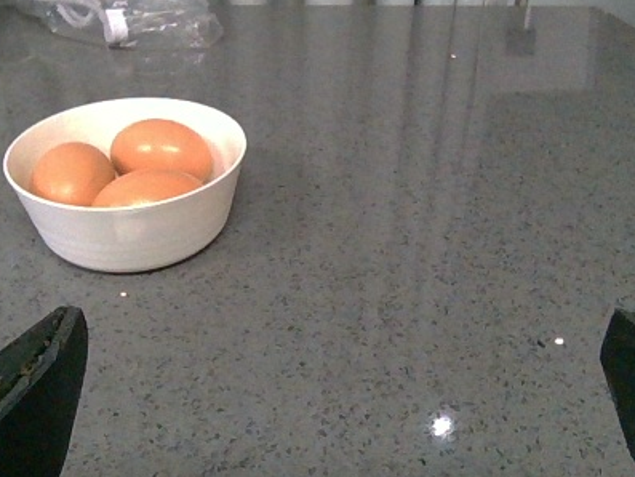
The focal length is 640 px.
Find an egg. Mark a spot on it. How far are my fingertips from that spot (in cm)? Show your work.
Where the fingertips would meet: pixel (332, 328), depth ≈ 10.0 cm
Egg: pixel (74, 170), depth ≈ 31.4 cm
Forward = object depth - fingertip depth = 31.4 - 10.0 = 21.4 cm
Right of the fingertips ≈ -11.1 cm
Down from the fingertips ≈ -3.0 cm
Total distance = √(forward² + right² + down²) = √(21.4² + (-11.1)² + (-3.0)²) = 24.3 cm
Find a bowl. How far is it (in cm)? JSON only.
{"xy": [119, 240], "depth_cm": 28.9}
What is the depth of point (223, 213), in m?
0.324
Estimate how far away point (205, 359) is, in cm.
26.5
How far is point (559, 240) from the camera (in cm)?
33.9
